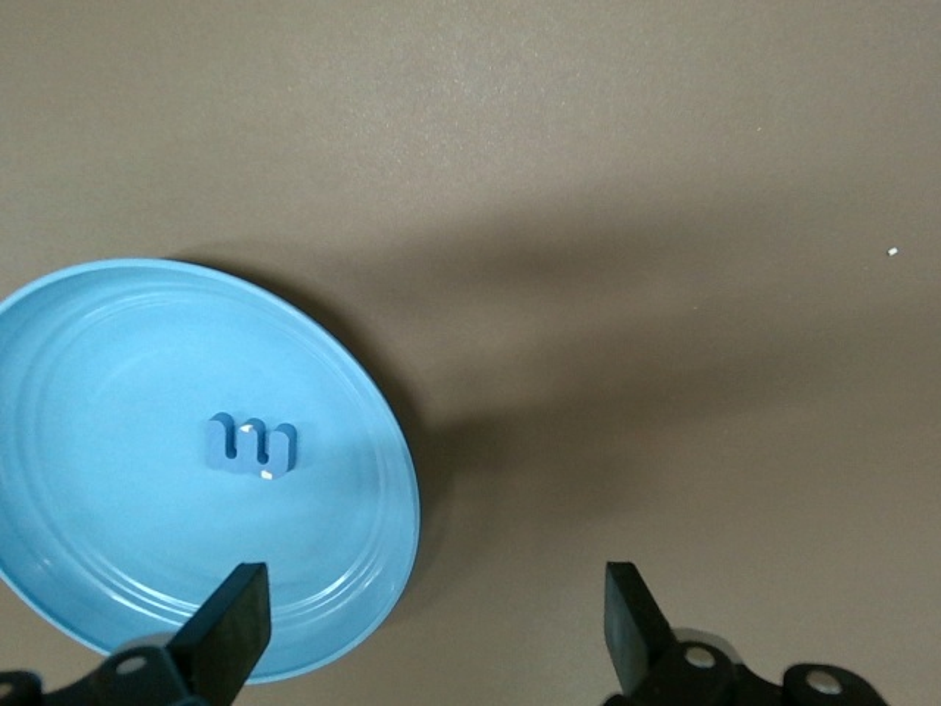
On which side, left or right, of the fingers is the round mid-blue plate at (128,515)?
Going by the photo, left.
If the hand keeps moving straight where it points, how far until the fingertips are level with the round mid-blue plate at (128,515)?
About 9.5 centimetres, forward only.
